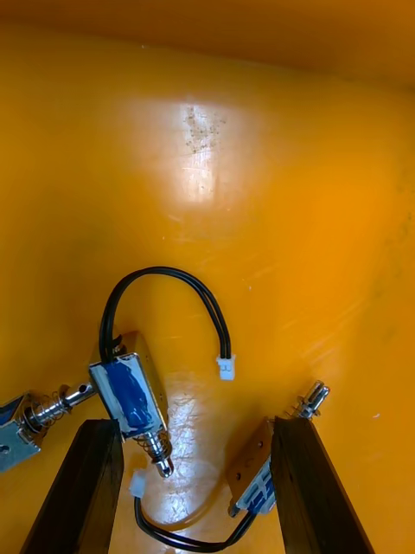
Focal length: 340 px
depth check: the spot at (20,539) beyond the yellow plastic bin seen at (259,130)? yes
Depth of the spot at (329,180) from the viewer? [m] 0.110
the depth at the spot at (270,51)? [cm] 9.0
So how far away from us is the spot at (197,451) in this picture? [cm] 12.9
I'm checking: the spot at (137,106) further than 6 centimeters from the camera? yes
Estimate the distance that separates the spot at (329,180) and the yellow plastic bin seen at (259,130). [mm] 29
